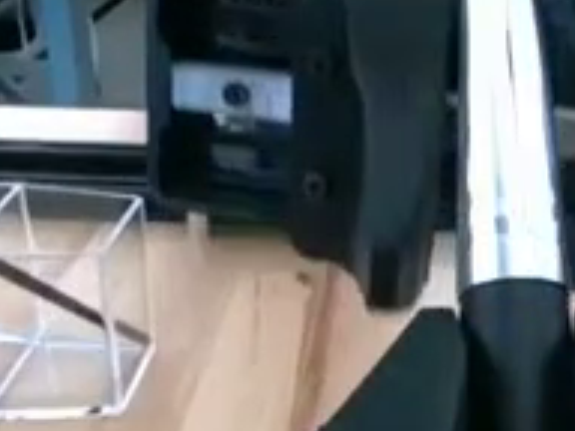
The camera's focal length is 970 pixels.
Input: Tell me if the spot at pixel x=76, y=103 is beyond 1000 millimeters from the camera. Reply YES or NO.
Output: YES.
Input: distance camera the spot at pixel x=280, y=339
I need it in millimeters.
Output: 478 millimeters from the camera.
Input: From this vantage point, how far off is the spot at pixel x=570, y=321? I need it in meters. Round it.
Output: 0.10 meters from the camera.
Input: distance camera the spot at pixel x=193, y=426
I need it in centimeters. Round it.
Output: The spot at pixel x=193, y=426 sits about 42 centimeters away.
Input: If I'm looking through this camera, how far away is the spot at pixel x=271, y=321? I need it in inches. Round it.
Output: The camera is 19 inches from the spot at pixel x=271, y=321.
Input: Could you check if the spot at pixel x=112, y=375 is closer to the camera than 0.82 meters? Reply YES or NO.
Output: YES.
